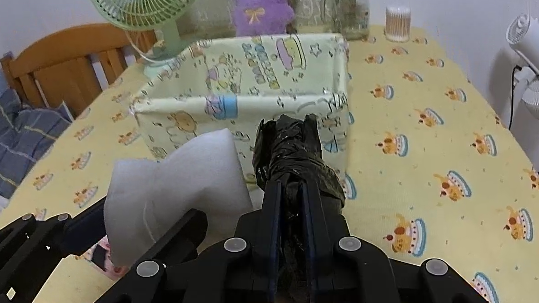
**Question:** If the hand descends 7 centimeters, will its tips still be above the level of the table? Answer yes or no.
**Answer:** yes

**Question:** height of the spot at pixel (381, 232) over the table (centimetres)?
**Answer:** Its height is 0.0 centimeters.

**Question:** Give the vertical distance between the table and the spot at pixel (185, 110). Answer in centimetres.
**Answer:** It's 9.2 centimeters up.

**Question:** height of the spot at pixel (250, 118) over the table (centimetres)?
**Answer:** Its height is 8.2 centimeters.

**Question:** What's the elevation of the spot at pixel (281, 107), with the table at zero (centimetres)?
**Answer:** Its height is 9.2 centimeters.

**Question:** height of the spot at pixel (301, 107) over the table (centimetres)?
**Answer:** It's 9.2 centimeters up.

